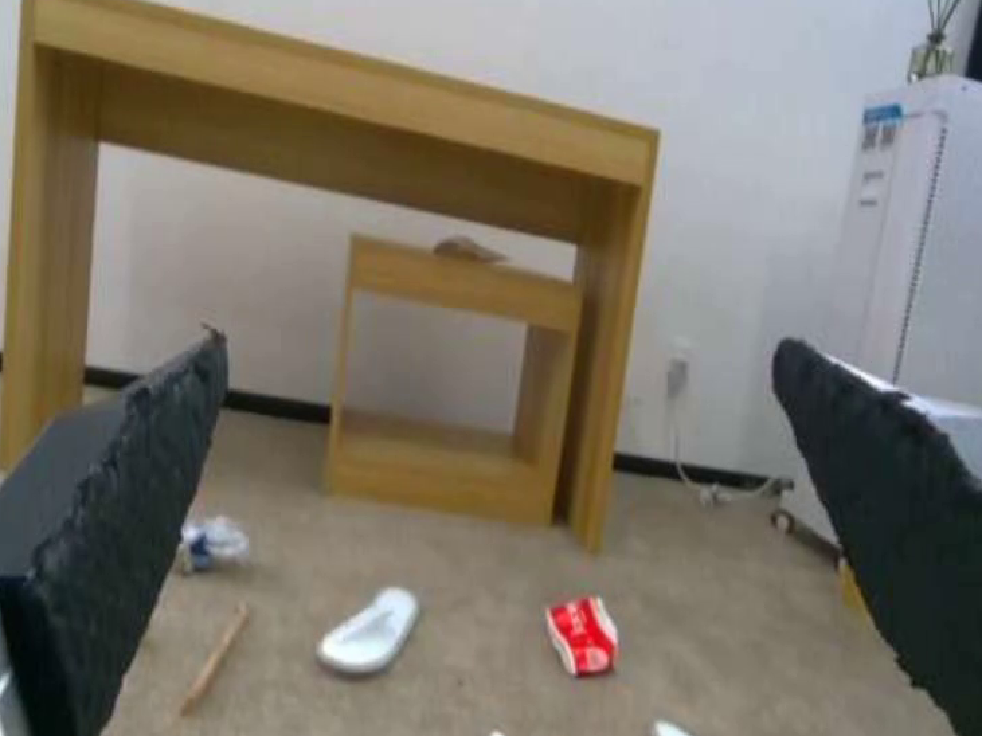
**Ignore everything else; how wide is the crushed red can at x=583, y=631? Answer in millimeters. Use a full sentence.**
The real-world width of the crushed red can at x=583, y=631 is close to 108 millimeters.

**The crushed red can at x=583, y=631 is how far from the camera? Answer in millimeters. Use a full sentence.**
The depth of the crushed red can at x=583, y=631 is 1167 millimeters.

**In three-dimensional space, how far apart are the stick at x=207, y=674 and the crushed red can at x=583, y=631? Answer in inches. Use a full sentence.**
Taking depth into account, the stick at x=207, y=674 and the crushed red can at x=583, y=631 are 25.4 inches apart.

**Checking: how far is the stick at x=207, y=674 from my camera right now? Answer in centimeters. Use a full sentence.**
Measured from the camera, the stick at x=207, y=674 is 90.9 centimeters away.

